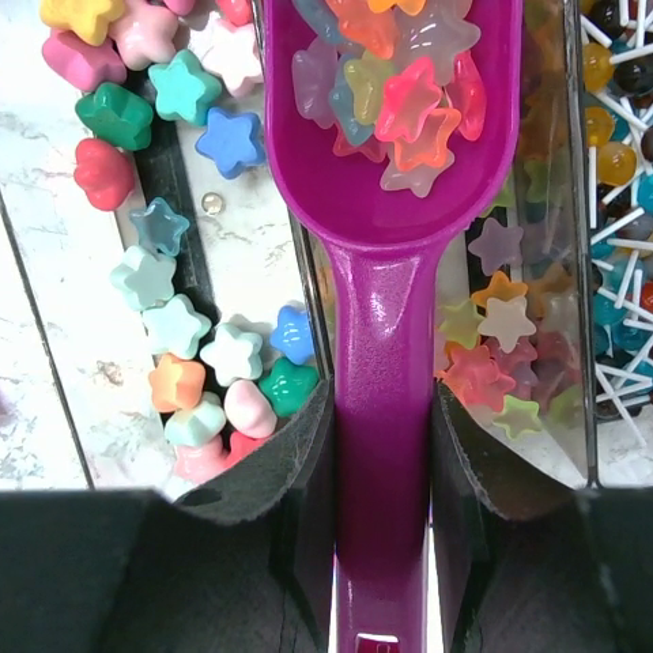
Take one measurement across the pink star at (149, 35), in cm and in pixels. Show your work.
Real span ≈ 1.9 cm
Edge pixels: (110, 35), (173, 35)
Apparent span = 173 - 110 = 63 px
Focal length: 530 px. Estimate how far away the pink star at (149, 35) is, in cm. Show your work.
Distance = focal length · real span / apparent span = 530 · 1.9 / 63 = 16.0 cm
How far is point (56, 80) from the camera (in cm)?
18.9
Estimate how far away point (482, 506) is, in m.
0.069
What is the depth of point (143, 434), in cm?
22.2
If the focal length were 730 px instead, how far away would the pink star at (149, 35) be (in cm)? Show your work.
Distance = focal length · real span / apparent span = 730 · 1.9 / 63 = 22.0 cm
